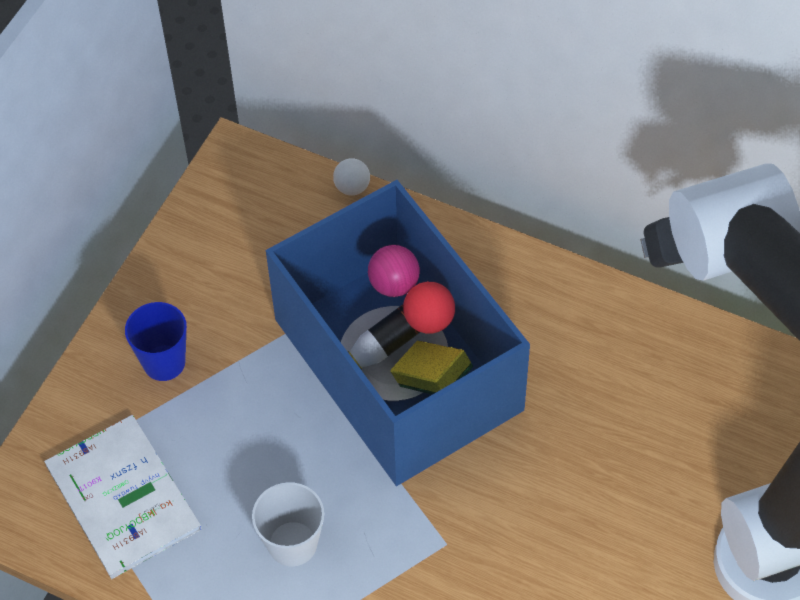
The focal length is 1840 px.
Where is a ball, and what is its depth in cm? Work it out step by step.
Location: (393, 270)
Edge pixels: (375, 288), (411, 252)
Span in the image = √((411 - 375)² + (288 - 252)²) = 51 px
Real span ≈ 6.5 cm
Depth = focal length · real span / span in the image = 1840 · 6.5 / 51 = 234.5 cm
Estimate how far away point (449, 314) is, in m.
2.35
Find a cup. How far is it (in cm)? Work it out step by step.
Location: (158, 339)
Edge pixels: (156, 302), (156, 379)
Span in the image = 379 - 302 = 77 px
Real span ≈ 10.2 cm
Depth = focal length · real span / span in the image = 1840 · 10.2 / 77 = 243.7 cm
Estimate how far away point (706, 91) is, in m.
2.24
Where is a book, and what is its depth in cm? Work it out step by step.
Location: (122, 496)
Edge pixels: (78, 521), (166, 470)
Span in the image = √((166 - 78)² + (521 - 470)²) = 102 px
Real span ≈ 12.8 cm
Depth = focal length · real span / span in the image = 1840 · 12.8 / 102 = 230.9 cm
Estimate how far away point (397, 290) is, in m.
2.35
